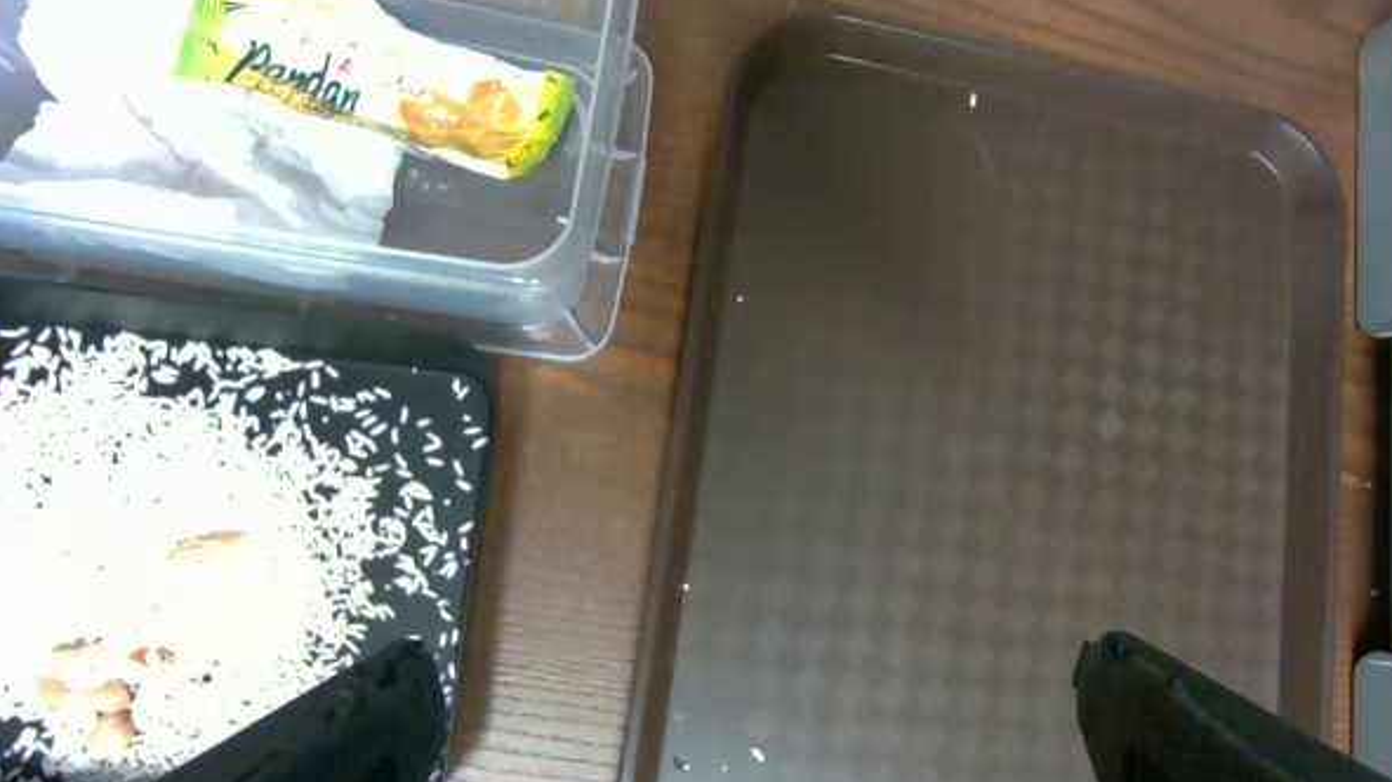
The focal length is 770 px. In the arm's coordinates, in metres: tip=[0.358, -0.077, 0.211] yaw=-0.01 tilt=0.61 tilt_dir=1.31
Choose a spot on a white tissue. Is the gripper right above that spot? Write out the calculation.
White tissue: pixel (166, 154)
Going straight down, the gripper lands at: (656, 562)
Offset right in the image ≈ -0.179 m
Offset up in the image ≈ 0.143 m
Image right, in the arm's axes = (cos(yaw), sin(yaw)) = (cos(-0.01), sin(-0.01)) = (1.000, -0.010)
Image up, in the arm's axes = (-sin(yaw), cos(yaw)) = (0.010, 1.000)
Move = offset right · image right + offset up · image up = -0.179 · (1.000, -0.010) + 0.143 · (0.010, 1.000) = (-0.178, 0.145) m
New position = tip + move = (0.358, -0.077) + (-0.178, 0.145) = (0.180, 0.068) m
Length of the move = √((-0.178)² + 0.145²) = 0.230 m
Lined up (within 0.02 m)? 0.230 ≥ 0.02, so no
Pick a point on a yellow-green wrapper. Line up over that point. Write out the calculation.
Yellow-green wrapper: pixel (295, 41)
Going straight down, the gripper lands at: (656, 562)
Offset right in the image ≈ -0.143 m
Offset up in the image ≈ 0.195 m
Image right, in the arm's axes = (cos(yaw), sin(yaw)) = (cos(-0.01), sin(-0.01)) = (1.000, -0.010)
Image up, in the arm's axes = (-sin(yaw), cos(yaw)) = (0.010, 1.000)
Move = offset right · image right + offset up · image up = -0.143 · (1.000, -0.010) + 0.195 · (0.010, 1.000) = (-0.141, 0.196) m
New position = tip + move = (0.358, -0.077) + (-0.141, 0.196) = (0.217, 0.119) m
Length of the move = √((-0.141)² + 0.196²) = 0.241 m
Lined up already (within 0.02 m)? 0.241 ≥ 0.02, so no
